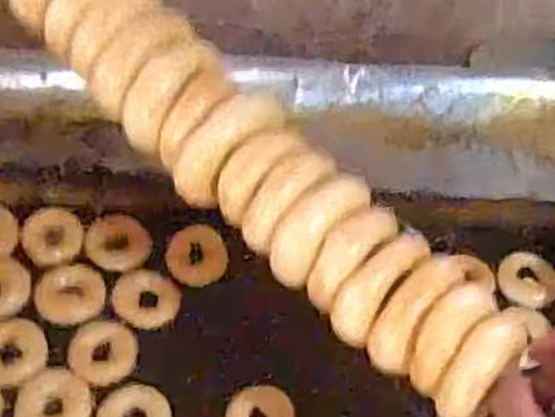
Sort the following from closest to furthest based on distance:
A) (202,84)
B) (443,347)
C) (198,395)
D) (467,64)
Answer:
(443,347)
(202,84)
(198,395)
(467,64)

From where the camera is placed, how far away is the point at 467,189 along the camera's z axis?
3.112ft

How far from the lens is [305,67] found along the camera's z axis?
968mm

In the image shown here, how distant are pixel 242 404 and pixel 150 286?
0.19 meters

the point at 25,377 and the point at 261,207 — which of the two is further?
the point at 25,377

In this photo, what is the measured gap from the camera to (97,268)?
968 mm

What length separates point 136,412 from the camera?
85.6 cm

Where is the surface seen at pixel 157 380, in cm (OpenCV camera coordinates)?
(-12.9, 18.6, 88.0)

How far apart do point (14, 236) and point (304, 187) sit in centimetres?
59.4

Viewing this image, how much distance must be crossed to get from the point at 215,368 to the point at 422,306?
46.1cm

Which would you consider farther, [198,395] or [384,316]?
[198,395]

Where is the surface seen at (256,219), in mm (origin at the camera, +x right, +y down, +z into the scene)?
(-12, 8, 496)

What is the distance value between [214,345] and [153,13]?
0.46 m

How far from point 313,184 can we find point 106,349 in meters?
0.49

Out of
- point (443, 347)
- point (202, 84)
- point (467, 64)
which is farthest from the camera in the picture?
point (467, 64)

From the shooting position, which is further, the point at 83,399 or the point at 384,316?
the point at 83,399

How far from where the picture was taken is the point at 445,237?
959 mm

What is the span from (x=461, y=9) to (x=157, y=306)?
47.0cm

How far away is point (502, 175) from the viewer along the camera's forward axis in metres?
0.94

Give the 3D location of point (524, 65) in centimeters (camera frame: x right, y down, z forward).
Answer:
(28.8, -16.5, 95.7)

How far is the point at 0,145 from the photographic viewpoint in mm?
1006

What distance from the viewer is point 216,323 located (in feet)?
2.99

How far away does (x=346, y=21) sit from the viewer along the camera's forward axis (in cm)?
91.7
